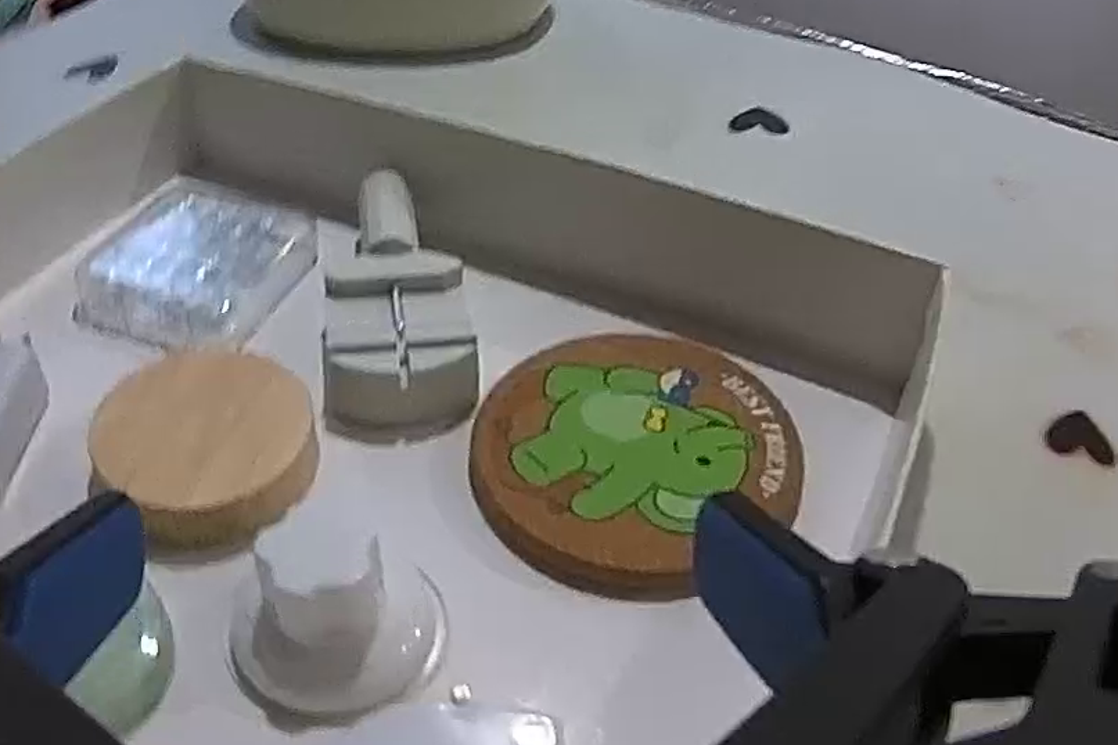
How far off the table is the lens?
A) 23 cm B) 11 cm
A
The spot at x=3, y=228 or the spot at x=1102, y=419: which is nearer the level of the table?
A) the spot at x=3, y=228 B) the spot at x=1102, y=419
B
